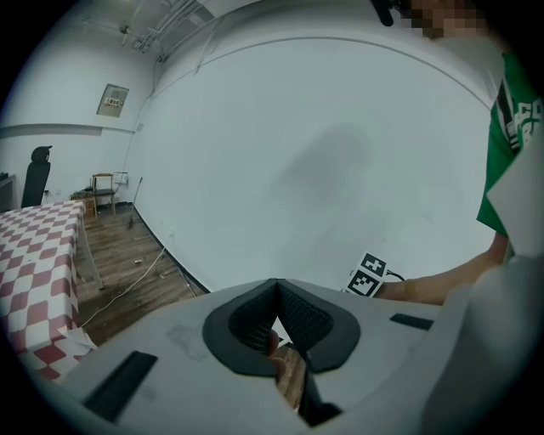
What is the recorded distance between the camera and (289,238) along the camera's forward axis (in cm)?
62.8

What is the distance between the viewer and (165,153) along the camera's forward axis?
1.021 m

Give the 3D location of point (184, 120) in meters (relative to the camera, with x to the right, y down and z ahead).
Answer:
(-0.832, -0.888, 0.862)

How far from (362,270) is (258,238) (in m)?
0.544

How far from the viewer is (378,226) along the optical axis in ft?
1.519

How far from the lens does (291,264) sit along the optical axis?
642mm

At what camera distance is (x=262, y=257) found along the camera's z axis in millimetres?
705

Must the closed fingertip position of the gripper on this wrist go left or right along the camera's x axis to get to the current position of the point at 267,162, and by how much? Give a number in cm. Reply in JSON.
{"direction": "left", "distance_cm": 4.8}

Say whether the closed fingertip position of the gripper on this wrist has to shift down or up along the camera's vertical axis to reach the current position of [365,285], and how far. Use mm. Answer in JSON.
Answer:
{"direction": "down", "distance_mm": 87}

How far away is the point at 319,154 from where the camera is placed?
52.3 centimetres

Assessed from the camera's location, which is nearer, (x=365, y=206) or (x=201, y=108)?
(x=365, y=206)

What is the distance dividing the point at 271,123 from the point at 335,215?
1.834 feet

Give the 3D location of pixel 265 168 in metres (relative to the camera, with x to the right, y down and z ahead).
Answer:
(-0.049, -0.248, 0.631)

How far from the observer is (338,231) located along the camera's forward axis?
1.752ft

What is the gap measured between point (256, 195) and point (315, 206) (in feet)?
1.015

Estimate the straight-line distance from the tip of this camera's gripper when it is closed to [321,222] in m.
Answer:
0.493

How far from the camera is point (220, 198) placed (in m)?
0.770

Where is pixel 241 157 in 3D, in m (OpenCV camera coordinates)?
(-0.188, -0.337, 0.676)

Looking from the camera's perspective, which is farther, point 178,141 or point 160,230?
point 160,230

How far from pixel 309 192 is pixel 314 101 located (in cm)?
46.0

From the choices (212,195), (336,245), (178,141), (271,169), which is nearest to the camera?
(336,245)

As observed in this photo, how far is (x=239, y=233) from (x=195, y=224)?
44.5 cm

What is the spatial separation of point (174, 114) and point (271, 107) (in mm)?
1197

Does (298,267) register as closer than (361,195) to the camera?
No

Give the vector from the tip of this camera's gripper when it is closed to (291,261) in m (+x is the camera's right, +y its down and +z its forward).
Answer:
(0.074, 0.174, 0.530)

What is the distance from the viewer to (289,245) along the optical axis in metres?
0.632

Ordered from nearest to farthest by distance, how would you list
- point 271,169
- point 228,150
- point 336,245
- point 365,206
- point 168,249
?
point 365,206 < point 336,245 < point 271,169 < point 228,150 < point 168,249
